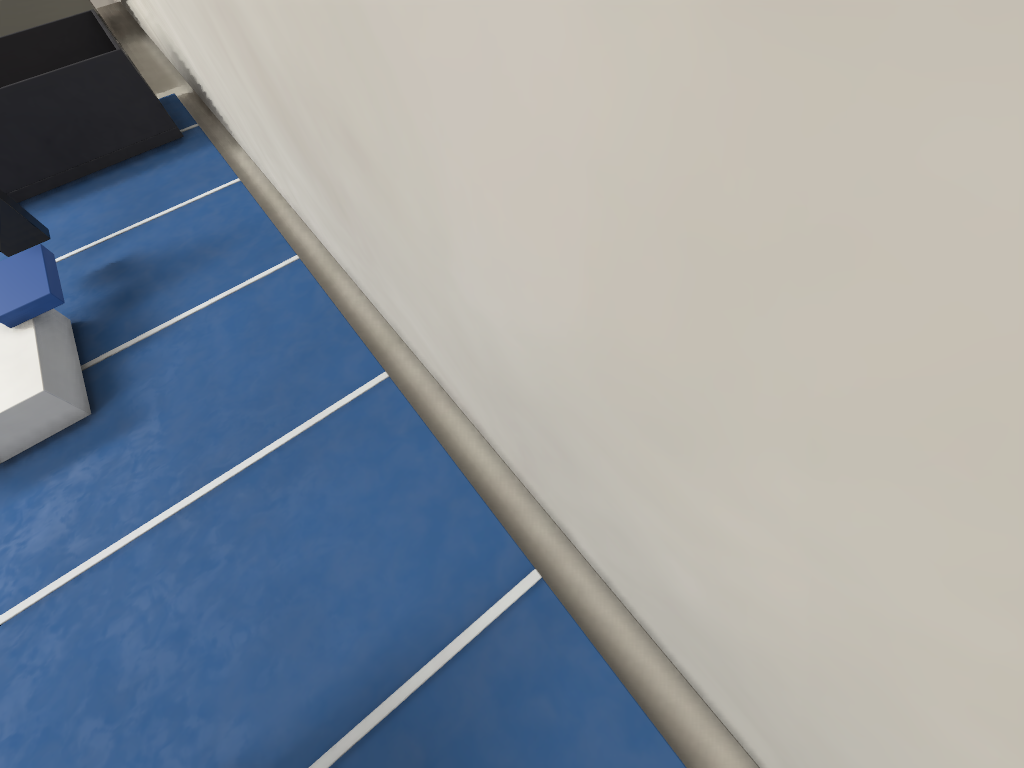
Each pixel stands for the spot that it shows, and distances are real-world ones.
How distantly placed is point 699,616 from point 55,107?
1.919 meters

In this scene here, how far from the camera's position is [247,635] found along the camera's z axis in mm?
587

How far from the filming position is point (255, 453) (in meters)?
0.739

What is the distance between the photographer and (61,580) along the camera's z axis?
0.647m

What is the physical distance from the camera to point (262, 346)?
2.859 ft

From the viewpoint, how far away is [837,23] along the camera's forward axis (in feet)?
0.272

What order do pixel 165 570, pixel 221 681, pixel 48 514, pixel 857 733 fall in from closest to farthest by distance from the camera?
pixel 857 733
pixel 221 681
pixel 165 570
pixel 48 514

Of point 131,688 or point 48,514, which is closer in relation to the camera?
point 131,688

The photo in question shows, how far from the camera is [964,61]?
0.239 feet

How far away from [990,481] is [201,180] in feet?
5.438

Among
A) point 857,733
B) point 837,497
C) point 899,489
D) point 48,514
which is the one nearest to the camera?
point 899,489

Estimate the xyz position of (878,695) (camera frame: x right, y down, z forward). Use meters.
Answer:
(0.181, 0.154, 0.207)

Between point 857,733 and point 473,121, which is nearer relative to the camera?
point 473,121

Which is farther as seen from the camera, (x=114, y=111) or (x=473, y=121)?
(x=114, y=111)

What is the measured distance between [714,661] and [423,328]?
52.6cm

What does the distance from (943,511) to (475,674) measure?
22.17 inches

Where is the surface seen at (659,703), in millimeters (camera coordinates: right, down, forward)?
(188, 408, 537)

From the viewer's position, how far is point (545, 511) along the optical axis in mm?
678

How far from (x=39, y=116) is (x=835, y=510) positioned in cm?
192.7

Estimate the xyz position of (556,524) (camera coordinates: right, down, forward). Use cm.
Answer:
(7.0, 22.3, 66.6)

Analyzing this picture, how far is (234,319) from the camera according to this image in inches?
36.24

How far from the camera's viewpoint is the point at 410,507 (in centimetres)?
66.4

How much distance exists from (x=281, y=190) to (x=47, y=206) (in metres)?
0.737
